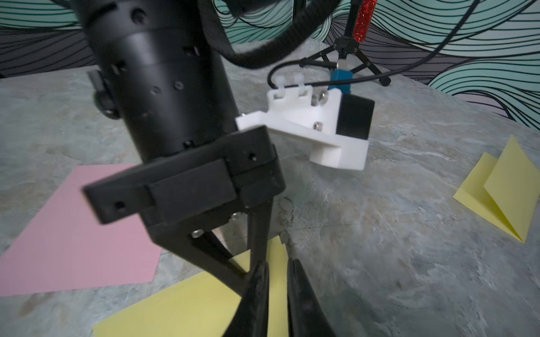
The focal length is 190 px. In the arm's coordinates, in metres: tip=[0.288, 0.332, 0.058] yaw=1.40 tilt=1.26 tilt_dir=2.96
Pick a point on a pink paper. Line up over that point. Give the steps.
Pink paper: pixel (68, 253)
Spot straight below the gripper: (274, 294)
Offset right in the picture: about -0.166 m
Offset up in the picture: about 0.029 m
Picture right, in the arm's axes = (cos(yaw), sin(yaw)) = (cos(1.40), sin(1.40)) = (0.170, 0.985)
Picture up, in the arm's axes = (-sin(yaw), cos(yaw)) = (-0.985, 0.170)
Move = offset right * picture right + offset up * picture up = -0.166 * (0.170, 0.985) + 0.029 * (-0.985, 0.170) = (-0.057, -0.159) m
New position = tip + move = (0.288, 0.332) + (-0.057, -0.159) = (0.231, 0.173) m
Length of the move = sqrt((-0.057)^2 + (-0.159)^2) = 0.169 m
Lined up to begin with (within 0.02 m)? 0.169 >= 0.02, so no
